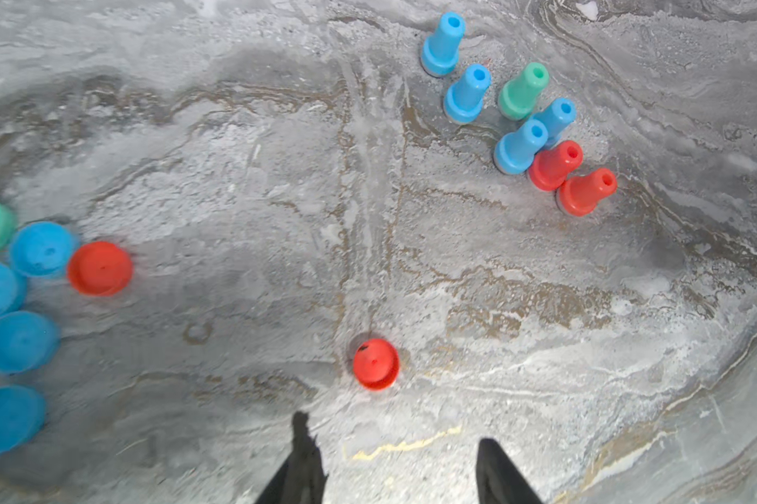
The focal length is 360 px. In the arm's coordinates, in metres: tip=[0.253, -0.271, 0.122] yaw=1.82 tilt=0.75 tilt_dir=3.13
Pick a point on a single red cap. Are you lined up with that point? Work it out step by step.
Single red cap: at (376, 363)
Going straight down, the gripper lands at: (351, 405)
Error right in the picture ≈ 0.012 m
Error up in the picture ≈ 0.021 m
Picture right, in the arm's axes = (cos(yaw), sin(yaw)) = (cos(1.82), sin(1.82)) = (-0.247, 0.969)
Picture up, in the arm's axes = (-sin(yaw), cos(yaw)) = (-0.969, -0.247)
Move = error right × picture right + error up × picture up = 0.012 × (-0.247, 0.969) + 0.021 × (-0.969, -0.247) = (-0.023, 0.006) m
Target = tip + move = (0.253, -0.271) + (-0.023, 0.006) = (0.230, -0.265) m
Distance to move = √((-0.023)² + 0.006²) = 0.024 m
Lined up (within 0.02 m)? 0.024 ≥ 0.02, so no
